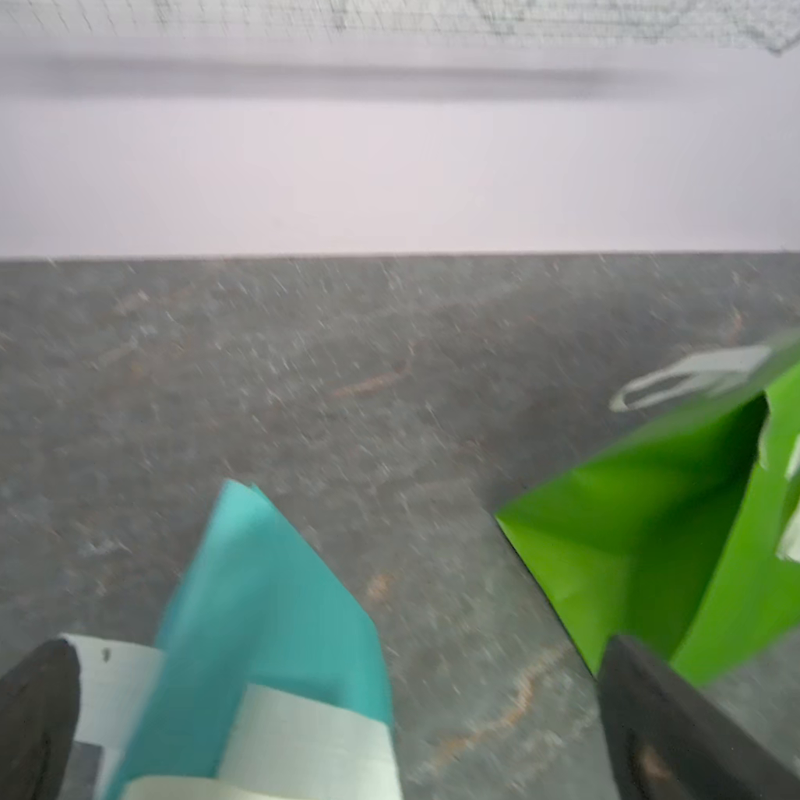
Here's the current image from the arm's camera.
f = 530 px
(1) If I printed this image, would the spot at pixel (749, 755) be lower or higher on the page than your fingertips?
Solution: lower
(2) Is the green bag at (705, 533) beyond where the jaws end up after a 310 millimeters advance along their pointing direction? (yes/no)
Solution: no
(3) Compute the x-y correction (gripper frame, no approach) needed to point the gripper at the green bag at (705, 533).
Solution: 19.7 centimeters to the right; 10.5 centimeters down
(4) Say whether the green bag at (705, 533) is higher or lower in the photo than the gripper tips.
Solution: higher
